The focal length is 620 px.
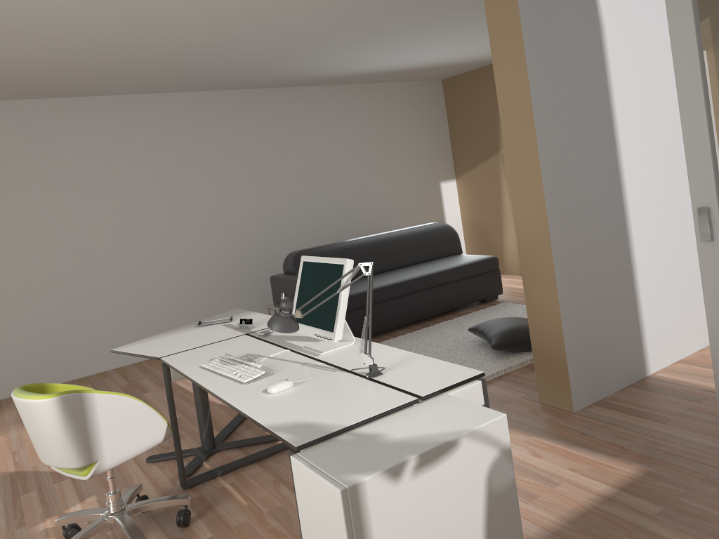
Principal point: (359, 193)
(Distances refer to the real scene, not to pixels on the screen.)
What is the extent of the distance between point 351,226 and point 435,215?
4.31 ft

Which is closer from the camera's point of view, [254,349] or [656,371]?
[254,349]

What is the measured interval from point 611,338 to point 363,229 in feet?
13.6

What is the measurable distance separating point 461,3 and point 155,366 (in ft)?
13.8

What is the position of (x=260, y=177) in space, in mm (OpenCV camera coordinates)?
(-1101, -176, 6851)

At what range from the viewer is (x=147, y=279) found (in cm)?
615

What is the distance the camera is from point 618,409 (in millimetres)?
3444

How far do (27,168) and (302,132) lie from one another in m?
2.85

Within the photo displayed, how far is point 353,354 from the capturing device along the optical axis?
2802mm

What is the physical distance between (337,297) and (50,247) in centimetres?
398

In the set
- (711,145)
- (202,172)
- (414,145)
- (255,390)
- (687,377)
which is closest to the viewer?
(255,390)

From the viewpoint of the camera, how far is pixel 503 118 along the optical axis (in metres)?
3.62

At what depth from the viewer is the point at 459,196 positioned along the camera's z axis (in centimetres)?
835

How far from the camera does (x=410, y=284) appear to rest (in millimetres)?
5827

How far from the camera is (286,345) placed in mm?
3136

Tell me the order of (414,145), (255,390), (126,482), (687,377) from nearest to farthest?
(255,390)
(126,482)
(687,377)
(414,145)

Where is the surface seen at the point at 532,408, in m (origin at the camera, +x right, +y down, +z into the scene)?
(1.01, 1.26, 3.62)

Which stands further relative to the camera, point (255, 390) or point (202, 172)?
point (202, 172)

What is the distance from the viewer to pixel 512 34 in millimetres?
3484

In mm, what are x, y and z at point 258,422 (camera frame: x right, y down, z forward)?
(-353, 800, 2151)

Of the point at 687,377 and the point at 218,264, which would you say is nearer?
the point at 687,377

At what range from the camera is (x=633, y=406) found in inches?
136

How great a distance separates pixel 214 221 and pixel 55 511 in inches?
142
